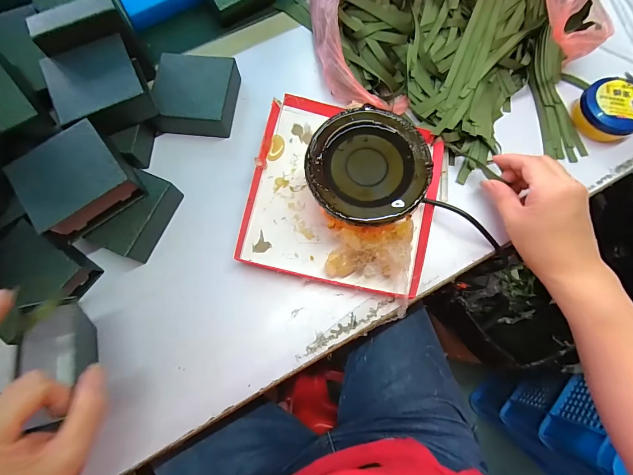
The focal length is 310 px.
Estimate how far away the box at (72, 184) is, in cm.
31.8
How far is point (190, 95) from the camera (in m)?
0.37
